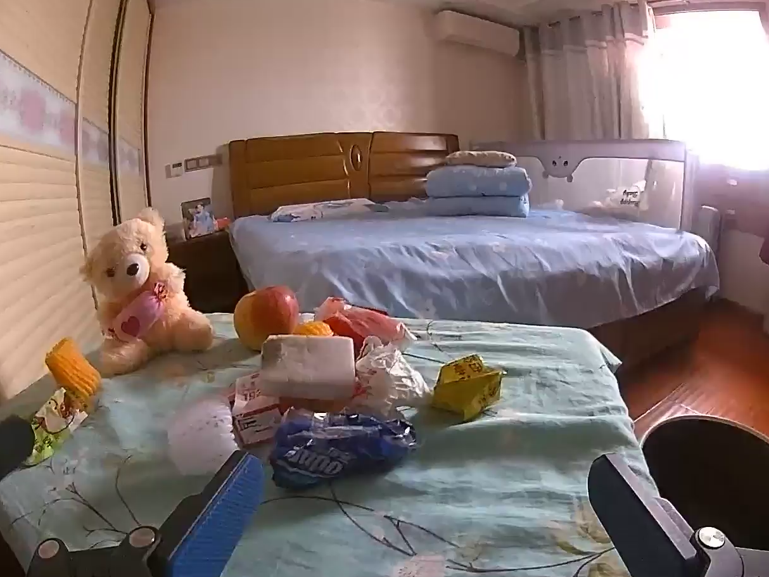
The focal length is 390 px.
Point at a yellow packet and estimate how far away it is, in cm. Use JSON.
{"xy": [469, 392], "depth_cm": 33.1}
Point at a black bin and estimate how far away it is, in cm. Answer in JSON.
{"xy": [726, 484], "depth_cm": 32.1}
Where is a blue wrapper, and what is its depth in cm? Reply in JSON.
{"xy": [343, 450], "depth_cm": 25.5}
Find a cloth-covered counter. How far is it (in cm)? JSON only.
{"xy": [415, 572], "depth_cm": 19.6}
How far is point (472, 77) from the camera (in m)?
2.75
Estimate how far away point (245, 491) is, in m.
0.09
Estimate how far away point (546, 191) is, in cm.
228.8
